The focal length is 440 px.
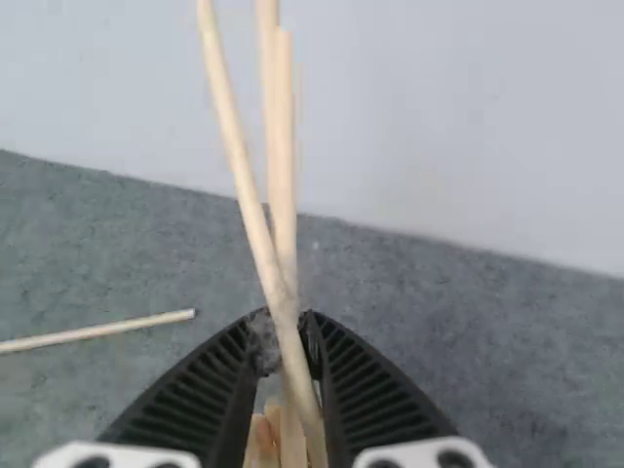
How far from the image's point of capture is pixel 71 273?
33.6 cm

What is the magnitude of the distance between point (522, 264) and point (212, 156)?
295mm

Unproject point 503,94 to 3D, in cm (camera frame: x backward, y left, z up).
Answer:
(-29.4, -12.1, 9.3)

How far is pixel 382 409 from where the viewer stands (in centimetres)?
8.7

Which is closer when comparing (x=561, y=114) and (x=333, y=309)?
(x=561, y=114)

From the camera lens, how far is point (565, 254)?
40.2 cm

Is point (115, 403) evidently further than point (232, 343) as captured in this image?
Yes

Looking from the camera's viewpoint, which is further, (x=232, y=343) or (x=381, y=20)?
(x=381, y=20)

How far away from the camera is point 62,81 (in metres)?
0.34

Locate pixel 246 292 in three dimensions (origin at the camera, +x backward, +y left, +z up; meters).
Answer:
(-0.348, 0.060, -0.046)

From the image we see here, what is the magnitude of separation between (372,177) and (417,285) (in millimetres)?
99

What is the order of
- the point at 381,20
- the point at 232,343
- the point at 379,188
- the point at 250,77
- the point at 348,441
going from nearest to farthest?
1. the point at 348,441
2. the point at 232,343
3. the point at 381,20
4. the point at 250,77
5. the point at 379,188

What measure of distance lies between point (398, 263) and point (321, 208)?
0.09 meters

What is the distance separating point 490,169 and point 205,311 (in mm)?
246

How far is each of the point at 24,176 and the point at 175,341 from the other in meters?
0.21

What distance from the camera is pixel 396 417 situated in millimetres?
85

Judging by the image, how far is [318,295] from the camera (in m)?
0.36

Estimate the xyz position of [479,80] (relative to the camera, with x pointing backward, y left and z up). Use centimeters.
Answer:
(-28.9, -10.3, 10.1)

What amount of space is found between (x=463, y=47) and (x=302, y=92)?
0.11 m

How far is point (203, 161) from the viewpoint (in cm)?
38.4

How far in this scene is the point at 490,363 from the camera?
343mm

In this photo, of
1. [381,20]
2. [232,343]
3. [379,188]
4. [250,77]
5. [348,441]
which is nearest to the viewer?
[348,441]

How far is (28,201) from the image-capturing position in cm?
36.6
